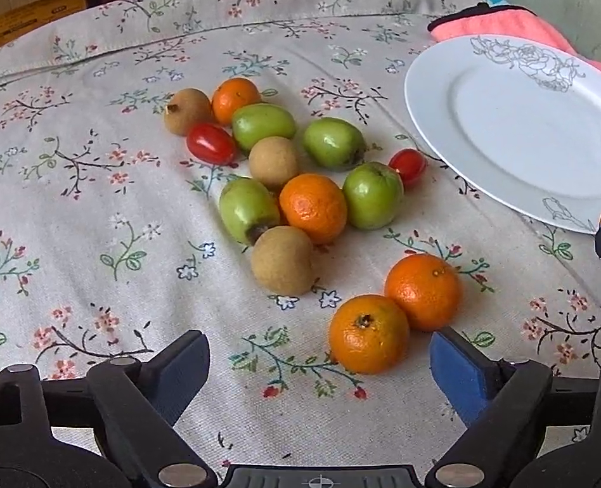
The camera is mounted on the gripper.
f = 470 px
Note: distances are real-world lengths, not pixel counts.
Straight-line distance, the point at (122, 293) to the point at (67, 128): 0.138m.
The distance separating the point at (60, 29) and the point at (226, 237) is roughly 0.260m.
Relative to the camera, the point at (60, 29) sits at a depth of 0.329m.
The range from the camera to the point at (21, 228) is 0.225m.
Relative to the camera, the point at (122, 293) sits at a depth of 0.206m.
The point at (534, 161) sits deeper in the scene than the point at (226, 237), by 0.042m.
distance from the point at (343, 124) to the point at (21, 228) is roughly 0.185m
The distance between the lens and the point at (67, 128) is 0.275m.
